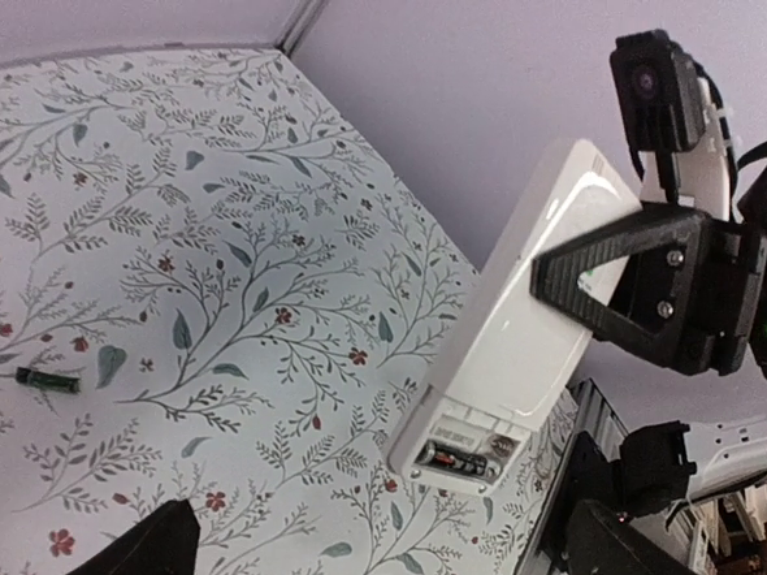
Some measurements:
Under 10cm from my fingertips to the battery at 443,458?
Yes.

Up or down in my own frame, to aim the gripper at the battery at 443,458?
Down.

